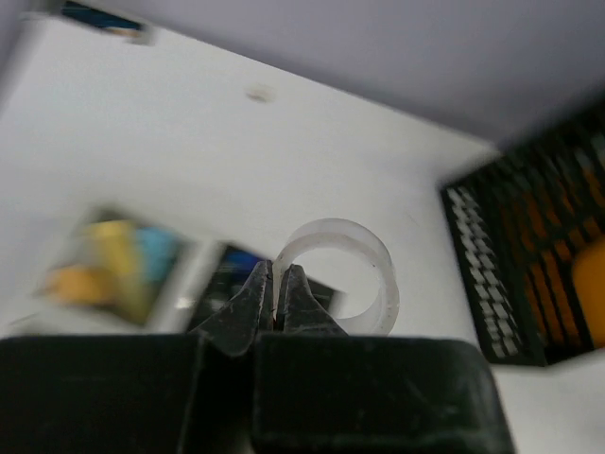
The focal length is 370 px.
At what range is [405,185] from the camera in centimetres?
52.7

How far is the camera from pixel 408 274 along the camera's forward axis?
0.487m

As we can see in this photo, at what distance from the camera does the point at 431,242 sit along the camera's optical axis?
51.4 centimetres

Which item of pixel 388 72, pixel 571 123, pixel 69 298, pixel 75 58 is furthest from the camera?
pixel 388 72

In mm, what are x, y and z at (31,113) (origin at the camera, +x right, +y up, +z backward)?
(-283, 125, -393)

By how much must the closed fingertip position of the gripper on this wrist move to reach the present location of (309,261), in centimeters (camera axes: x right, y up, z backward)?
(2.2, -2.0, -29.6)

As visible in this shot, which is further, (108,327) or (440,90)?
(440,90)

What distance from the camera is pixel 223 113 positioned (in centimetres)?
46.6

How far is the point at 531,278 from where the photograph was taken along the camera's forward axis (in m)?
0.495

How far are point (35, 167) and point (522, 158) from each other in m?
0.541

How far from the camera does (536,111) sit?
535 millimetres

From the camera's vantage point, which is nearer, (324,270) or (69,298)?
(69,298)

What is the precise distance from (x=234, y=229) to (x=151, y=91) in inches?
7.72

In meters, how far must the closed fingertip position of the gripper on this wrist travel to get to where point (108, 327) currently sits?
0.172

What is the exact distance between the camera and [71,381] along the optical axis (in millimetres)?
31

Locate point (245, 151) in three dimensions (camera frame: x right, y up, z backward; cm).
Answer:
(-6.2, 9.8, -46.1)

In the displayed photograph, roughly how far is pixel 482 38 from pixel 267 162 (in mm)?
295

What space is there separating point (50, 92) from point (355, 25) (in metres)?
0.360

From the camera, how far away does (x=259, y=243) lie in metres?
0.434

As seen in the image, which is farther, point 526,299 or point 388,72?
point 388,72

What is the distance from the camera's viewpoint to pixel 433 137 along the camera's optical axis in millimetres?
571

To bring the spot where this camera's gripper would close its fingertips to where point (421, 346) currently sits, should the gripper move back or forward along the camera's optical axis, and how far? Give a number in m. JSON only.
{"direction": "back", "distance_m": 0.116}

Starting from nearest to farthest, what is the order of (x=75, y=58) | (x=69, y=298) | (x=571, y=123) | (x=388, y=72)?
(x=69, y=298) < (x=571, y=123) < (x=75, y=58) < (x=388, y=72)

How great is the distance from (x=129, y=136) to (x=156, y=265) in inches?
8.19

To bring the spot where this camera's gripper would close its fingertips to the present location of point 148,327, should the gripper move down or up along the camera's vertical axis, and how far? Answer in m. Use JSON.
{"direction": "down", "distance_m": 0.052}

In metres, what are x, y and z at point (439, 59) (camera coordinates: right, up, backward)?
(0.185, 0.221, -0.475)

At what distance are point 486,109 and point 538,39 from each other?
12.9 centimetres
